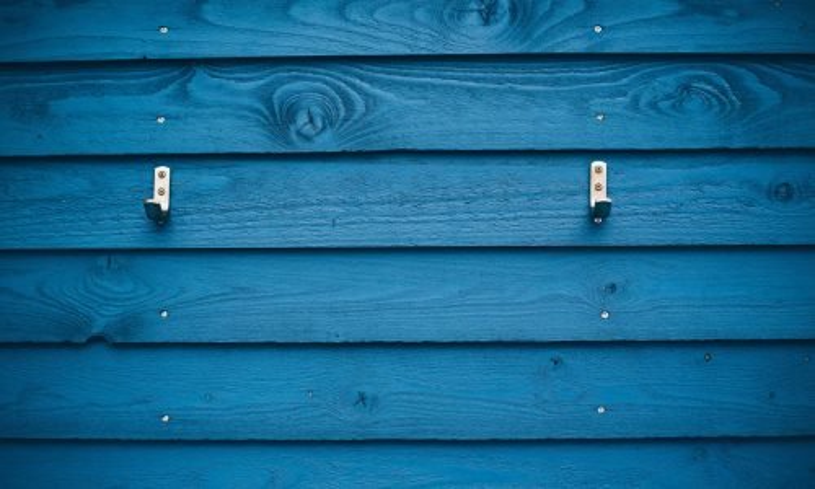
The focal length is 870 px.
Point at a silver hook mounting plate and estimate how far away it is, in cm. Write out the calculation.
Position in the image: (599, 191)
Opposite edges: (599, 162), (600, 222)
Span in the image = √((600 − 599)² + (222 − 162)²) = 60 px
True span ≈ 8.0 cm
Distance = focal length × true span / span in the image = 870 × 8.0 / 60 = 116.0 cm
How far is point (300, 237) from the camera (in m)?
1.177
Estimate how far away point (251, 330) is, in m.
1.178
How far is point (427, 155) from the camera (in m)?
1.179
